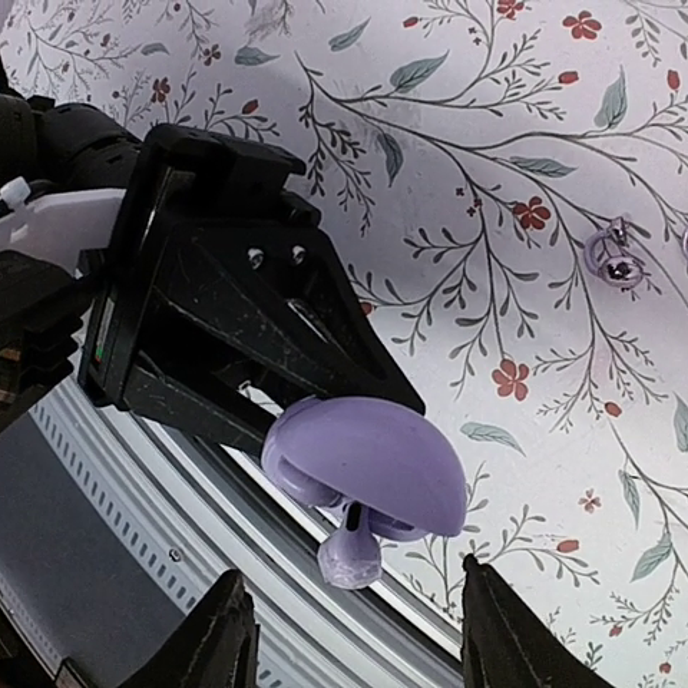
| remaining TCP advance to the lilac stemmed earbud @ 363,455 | 1.3 centimetres |
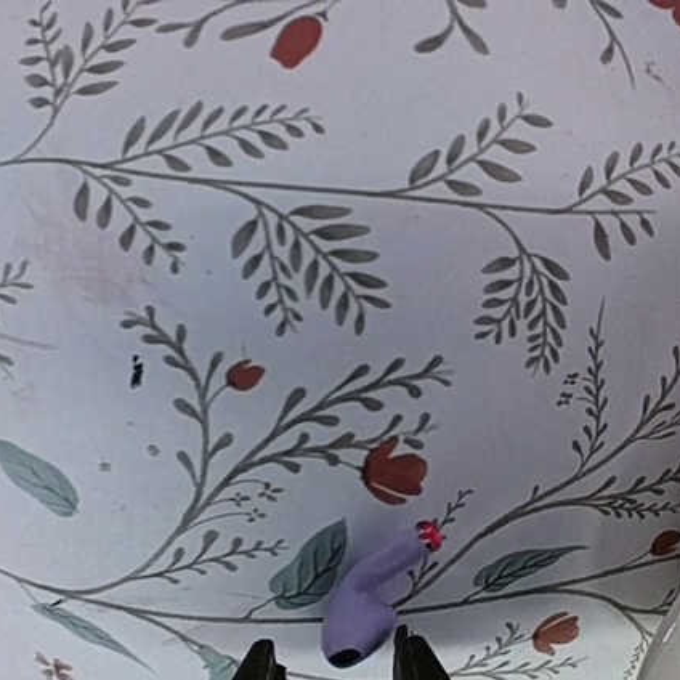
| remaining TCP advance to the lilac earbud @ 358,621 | 0.8 centimetres |
